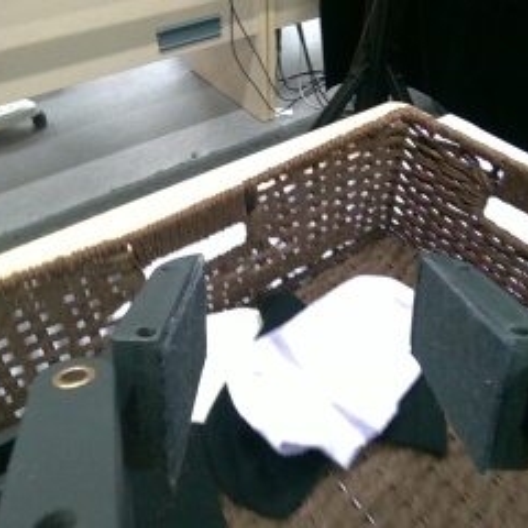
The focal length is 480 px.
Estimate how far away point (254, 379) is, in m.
0.281
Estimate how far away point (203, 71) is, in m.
2.044
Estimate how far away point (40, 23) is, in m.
1.221
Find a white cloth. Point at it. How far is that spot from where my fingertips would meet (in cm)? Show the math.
Where the fingertips would meet: pixel (305, 291), depth ≈ 11.2 cm
White cloth: pixel (322, 379), depth ≈ 28.1 cm
Forward = object depth − fingertip depth = 28.1 − 11.2 = 16.9 cm
Right of the fingertips ≈ 2.6 cm
Down from the fingertips ≈ 6.2 cm
Straight-line distance = √(forward² + right² + down²) = √(16.9² + 2.6² + 6.2²) = 18.2 cm
